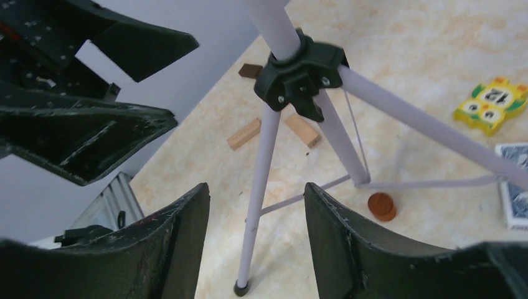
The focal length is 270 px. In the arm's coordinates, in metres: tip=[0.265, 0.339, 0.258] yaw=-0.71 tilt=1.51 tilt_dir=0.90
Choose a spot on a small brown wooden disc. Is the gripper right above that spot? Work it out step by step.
Small brown wooden disc: at (381, 207)
Going straight down, the gripper lands at: (358, 273)
Gap right in the image ≈ 0.048 m
Gap up in the image ≈ 0.062 m
Image right, in the arm's axes = (cos(yaw), sin(yaw)) = (cos(-0.71), sin(-0.71)) = (0.758, -0.652)
Image up, in the arm's axes = (-sin(yaw), cos(yaw)) = (0.652, 0.758)
Move = gap right × image right + gap up × image up = 0.048 × (0.758, -0.652) + 0.062 × (0.652, 0.758) = (0.077, 0.016) m
Target = tip + move = (0.265, 0.339) + (0.077, 0.016) = (0.342, 0.355) m
Distance to move = √(0.077² + 0.016²) = 0.079 m
Lined up (within 0.02 m)? 0.079 ≥ 0.02, so no
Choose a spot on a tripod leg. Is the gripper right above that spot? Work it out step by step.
Tripod leg: at (272, 116)
Going straight down, the gripper lands at: (358, 273)
Gap right in the image ≈ 0.005 m, after correcting for the viewing angle (in raw pixels, the point is left of the landing spot)
Gap up in the image ≈ 0.061 m
Image right, in the arm's axes = (cos(yaw), sin(yaw)) = (cos(-0.71), sin(-0.71)) = (0.758, -0.652)
Image up, in the arm's axes = (-sin(yaw), cos(yaw)) = (0.652, 0.758)
Move = gap right × image right + gap up × image up = 0.005 × (0.758, -0.652) + 0.061 × (0.652, 0.758) = (0.044, 0.043) m
Target = tip + move = (0.265, 0.339) + (0.044, 0.043) = (0.309, 0.382) m
Distance to move = √(0.044² + 0.043²) = 0.062 m
Lined up (within 0.02 m)? 0.062 ≥ 0.02, so no
